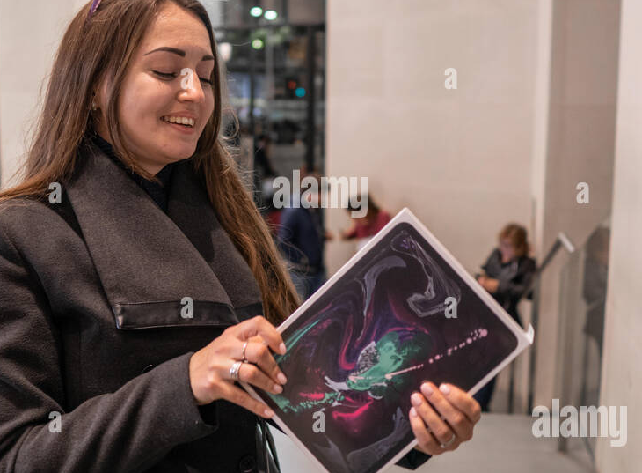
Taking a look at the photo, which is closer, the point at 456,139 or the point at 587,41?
the point at 587,41

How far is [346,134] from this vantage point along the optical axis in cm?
823

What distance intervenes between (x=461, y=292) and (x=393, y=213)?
6.95m

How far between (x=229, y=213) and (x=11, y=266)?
0.45 m

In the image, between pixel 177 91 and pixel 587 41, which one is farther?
pixel 587 41

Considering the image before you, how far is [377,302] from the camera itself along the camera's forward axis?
1219 mm

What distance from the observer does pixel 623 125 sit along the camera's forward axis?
12.1 ft

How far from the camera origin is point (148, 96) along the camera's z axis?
1.28m

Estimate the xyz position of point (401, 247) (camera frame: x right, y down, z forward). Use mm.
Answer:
(121, 17, 1206)

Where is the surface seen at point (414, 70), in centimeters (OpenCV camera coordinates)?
(90, -159, 772)

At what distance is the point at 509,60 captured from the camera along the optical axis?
721 cm

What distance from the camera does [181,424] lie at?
110 cm

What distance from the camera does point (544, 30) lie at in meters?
6.69

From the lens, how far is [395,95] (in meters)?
7.89

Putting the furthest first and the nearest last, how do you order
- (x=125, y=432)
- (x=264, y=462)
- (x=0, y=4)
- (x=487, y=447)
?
(x=0, y=4) → (x=487, y=447) → (x=264, y=462) → (x=125, y=432)

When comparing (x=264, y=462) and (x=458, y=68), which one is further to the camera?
(x=458, y=68)

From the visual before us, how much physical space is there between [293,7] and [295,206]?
454cm

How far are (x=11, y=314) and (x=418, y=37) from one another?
694cm

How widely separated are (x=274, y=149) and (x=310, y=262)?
4350 millimetres

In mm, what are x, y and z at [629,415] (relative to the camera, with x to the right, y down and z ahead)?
(1324, 767, 3444)

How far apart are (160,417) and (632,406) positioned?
9.16 ft

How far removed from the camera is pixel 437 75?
7.60 m

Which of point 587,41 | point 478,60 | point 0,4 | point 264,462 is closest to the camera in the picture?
point 264,462
